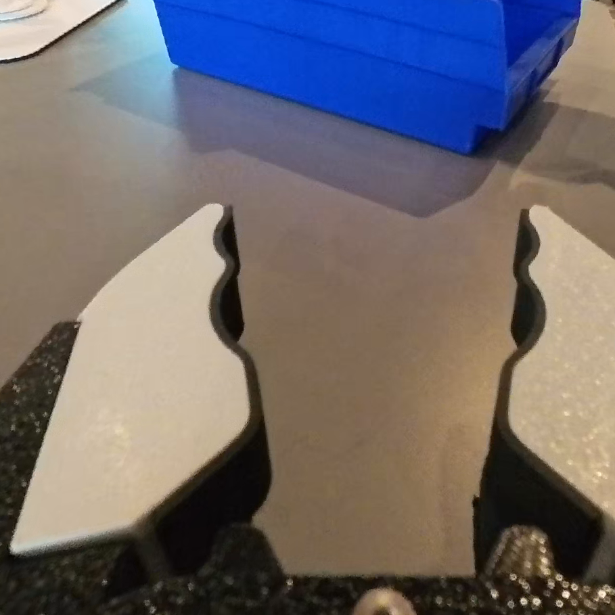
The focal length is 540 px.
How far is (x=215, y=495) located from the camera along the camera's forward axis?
0.241 feet

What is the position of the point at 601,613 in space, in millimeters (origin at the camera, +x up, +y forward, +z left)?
(-28, 51, -28)

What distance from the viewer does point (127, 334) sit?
92 millimetres

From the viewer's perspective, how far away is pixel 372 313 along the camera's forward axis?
0.816 feet

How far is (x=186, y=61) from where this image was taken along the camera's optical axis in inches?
17.13

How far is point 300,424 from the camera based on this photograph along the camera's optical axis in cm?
21.0

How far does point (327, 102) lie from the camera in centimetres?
38.3

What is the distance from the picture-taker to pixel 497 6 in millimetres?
265

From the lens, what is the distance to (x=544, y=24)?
425 mm

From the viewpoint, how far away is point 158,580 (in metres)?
0.07
